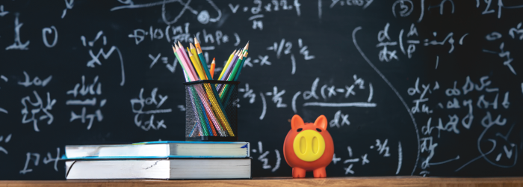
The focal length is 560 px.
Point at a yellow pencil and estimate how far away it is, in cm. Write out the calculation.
Location: (196, 58)
Opposite edges: (189, 43), (207, 79)
Size in pixels = √((207 − 189)² + (79 − 43)²) = 40 px
Real size ≈ 6.7 cm
Distance from the camera = focal length × real size ÷ size in pixels = 560 × 6.7 ÷ 40 = 93.8 cm
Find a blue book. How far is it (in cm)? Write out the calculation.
Location: (160, 149)
Opposite edges: (66, 151), (249, 148)
Size in pixels = √((249 − 66)² + (151 − 148)²) = 183 px
Real size ≈ 28.7 cm
Distance from the camera = focal length × real size ÷ size in pixels = 560 × 28.7 ÷ 183 = 87.8 cm
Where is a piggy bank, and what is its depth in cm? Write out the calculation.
Location: (308, 147)
Opposite edges: (304, 176), (308, 123)
Size in pixels = √((308 − 304)² + (176 − 123)²) = 53 px
Real size ≈ 9.3 cm
Distance from the camera = focal length × real size ÷ size in pixels = 560 × 9.3 ÷ 53 = 98.3 cm
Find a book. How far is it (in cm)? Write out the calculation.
Location: (160, 169)
Opposite edges: (66, 169), (249, 167)
Size in pixels = √((249 − 66)² + (169 − 167)²) = 183 px
Real size ≈ 28.5 cm
Distance from the camera = focal length × real size ÷ size in pixels = 560 × 28.5 ÷ 183 = 87.2 cm
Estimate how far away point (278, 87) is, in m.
1.109
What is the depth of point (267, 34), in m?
1.116
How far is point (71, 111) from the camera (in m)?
1.082
